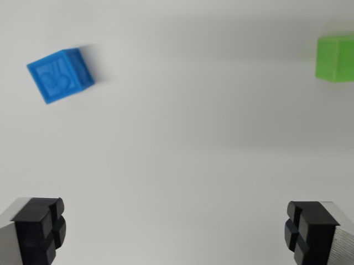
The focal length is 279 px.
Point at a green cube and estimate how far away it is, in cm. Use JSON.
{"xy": [337, 58], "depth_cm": 34.4}
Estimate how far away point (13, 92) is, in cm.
41.6
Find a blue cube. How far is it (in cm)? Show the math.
Position in the image: (60, 74)
Endpoints: (36, 85), (86, 64)
Apparent span = sqrt((86 - 36)^2 + (85 - 64)^2) = 54 px
True span: about 7.1 cm
Distance from the camera = focal length * true span / apparent span = 279 * 7.1 / 54 = 36.7 cm
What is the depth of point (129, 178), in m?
0.46
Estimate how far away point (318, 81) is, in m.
0.40
